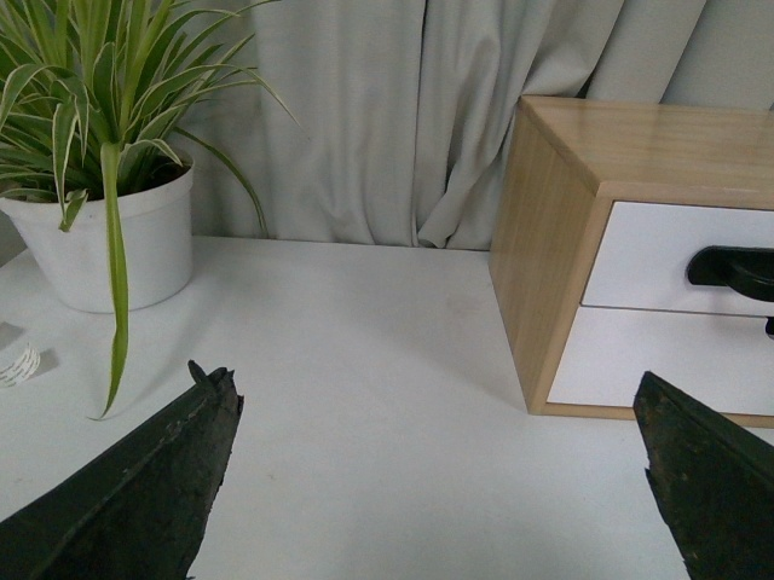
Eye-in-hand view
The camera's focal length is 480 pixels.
does the handle at <732, 270> fall within 64 cm of gripper tips
yes
In the left-right direction, how far is the drawer at <665, 254> from the fingers? Reply in plain English.
About 17.3 cm to the right.
